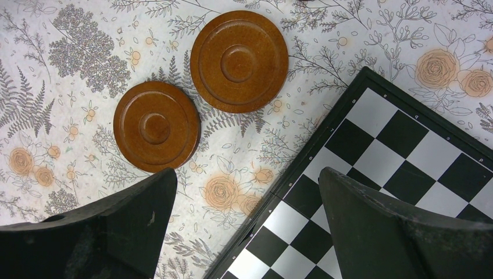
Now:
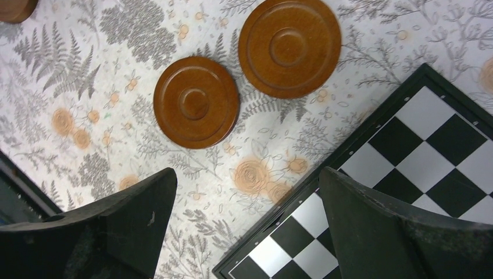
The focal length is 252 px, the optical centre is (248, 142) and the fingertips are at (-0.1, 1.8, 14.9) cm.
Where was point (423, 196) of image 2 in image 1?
[381, 190]
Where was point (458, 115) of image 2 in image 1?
[401, 111]
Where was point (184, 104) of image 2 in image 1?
[145, 130]
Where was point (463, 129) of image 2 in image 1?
[406, 123]
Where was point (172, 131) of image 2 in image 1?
[137, 158]
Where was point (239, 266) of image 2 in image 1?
out of view
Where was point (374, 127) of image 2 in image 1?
[329, 130]
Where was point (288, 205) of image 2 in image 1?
[258, 216]
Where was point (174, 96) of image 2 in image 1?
[134, 122]
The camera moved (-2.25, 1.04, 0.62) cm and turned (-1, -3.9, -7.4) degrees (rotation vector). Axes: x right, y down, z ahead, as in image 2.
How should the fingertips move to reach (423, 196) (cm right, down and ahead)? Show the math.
In image 1: (381, 190)
Lens distortion: small
Corrected for the turn = (381, 190) rotated by (1, 3.9, 7.4) degrees = (396, 206)
Shift in x = 396 - 423 = -27 px
Pixels from centre = 396 - 248 = 148 px
Depth = (focal length · move right - pixels from centre · move ahead) / shift = (252 · (-2.25) - 148 · 0.62) / (-27) = (-567 - 91.76) / (-27) = -658.76 / (-27) = 24.4 cm
Right of the camera ≈ 17.1 cm
Down from the camera ≈ 5.3 cm
From the fingertips = (right, down, depth) - fingertips = (17.1, 5.3, 24.4) - (-0.1, 1.8, 14.9) = (17.2, 3.5, 9.5) cm
Between the fingers? no
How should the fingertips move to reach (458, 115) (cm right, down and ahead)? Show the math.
In image 1: (401, 111)
Lens distortion: small
Corrected for the turn = (401, 111) rotated by (1, 3.9, 7.4) degrees = (429, 127)
Shift in x = 429 - 458 = -29 px
Pixels from centre = 429 - 248 = 181 px
Depth = (focal length · move right - pixels from centre · move ahead) / shift = (252 · (-2.25) - 181 · 0.62) / (-29) = (-567 - 112.22) / (-29) = -679.22 / (-29) = 23.4 cm
Right of the camera ≈ 19.7 cm
Down from the camera ≈ -2.5 cm
From the fingertips = (right, down, depth) - fingertips = (19.7, -2.5, 23.4) - (-0.1, 1.8, 14.9) = (19.8, -4.3, 8.5) cm
Between the fingers? no
